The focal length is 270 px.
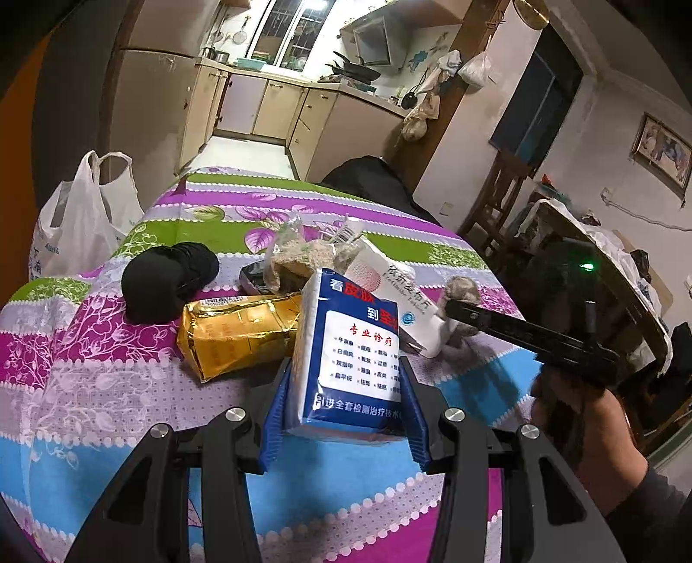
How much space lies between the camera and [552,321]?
45.68 inches

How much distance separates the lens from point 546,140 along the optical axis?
145.7 centimetres

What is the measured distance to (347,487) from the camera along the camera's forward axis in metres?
0.132

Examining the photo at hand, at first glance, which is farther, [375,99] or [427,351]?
[375,99]

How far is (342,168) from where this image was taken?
1.383 meters

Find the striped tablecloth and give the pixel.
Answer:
(108,389)

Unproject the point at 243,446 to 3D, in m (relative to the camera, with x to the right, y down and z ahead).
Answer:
(-0.030, 0.045, 0.066)

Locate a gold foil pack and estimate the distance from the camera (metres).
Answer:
[238, 333], 0.150 metres

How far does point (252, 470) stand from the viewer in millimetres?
63

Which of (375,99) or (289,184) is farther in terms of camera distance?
(375,99)

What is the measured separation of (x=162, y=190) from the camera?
2.926ft

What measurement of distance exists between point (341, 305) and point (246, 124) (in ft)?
10.050

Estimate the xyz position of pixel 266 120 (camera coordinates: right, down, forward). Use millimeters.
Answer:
(-855, -1892, 2337)

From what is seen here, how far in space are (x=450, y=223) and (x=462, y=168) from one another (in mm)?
420

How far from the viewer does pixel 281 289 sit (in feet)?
0.634

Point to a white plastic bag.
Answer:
(82, 221)

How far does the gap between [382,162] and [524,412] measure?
5.052 feet

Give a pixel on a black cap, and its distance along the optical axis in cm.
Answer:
(169, 277), 15.5 cm

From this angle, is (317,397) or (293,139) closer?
(317,397)

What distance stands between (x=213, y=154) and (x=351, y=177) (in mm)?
1399

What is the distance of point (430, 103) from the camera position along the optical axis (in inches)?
45.75
